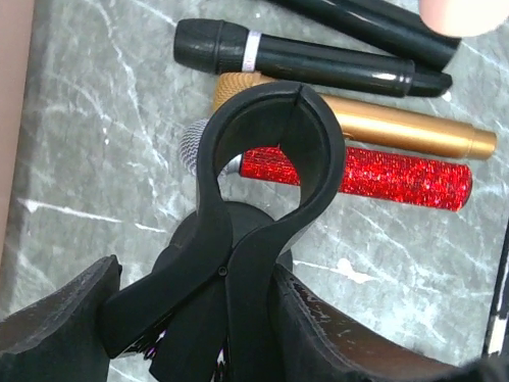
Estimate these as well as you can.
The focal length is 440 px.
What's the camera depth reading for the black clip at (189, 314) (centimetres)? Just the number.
12.3
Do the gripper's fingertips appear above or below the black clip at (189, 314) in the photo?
above
